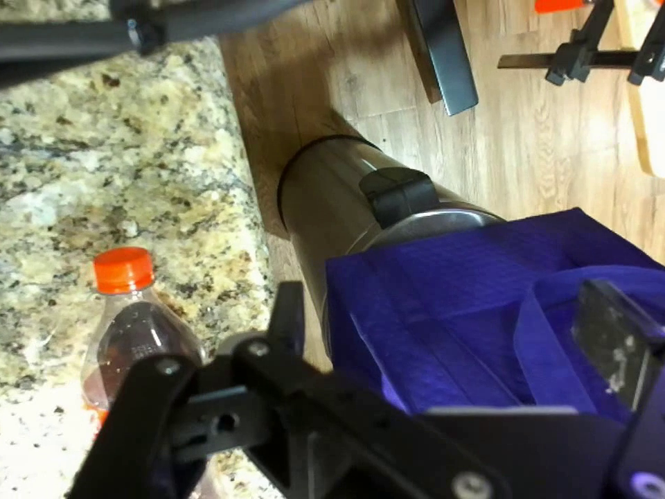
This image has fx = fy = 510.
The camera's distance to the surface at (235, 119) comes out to 32.0 cm.
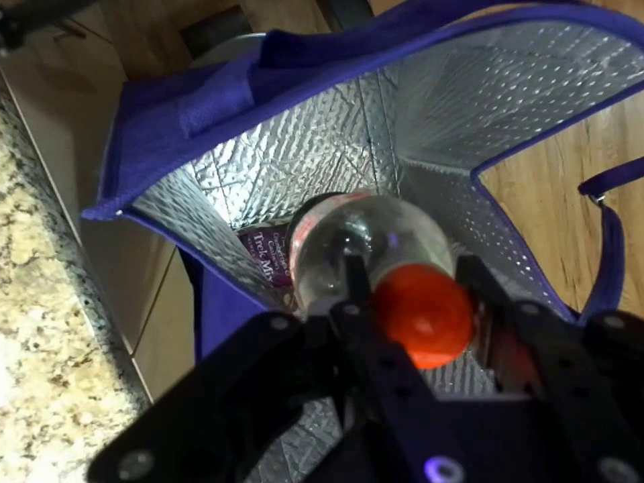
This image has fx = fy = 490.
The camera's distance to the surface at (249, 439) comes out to 10.3 cm.
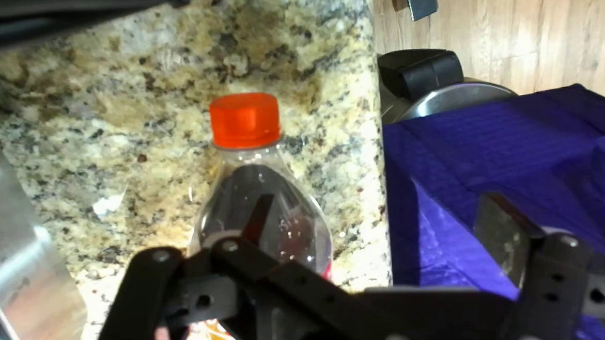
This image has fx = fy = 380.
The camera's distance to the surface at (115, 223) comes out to 20.6 cm.
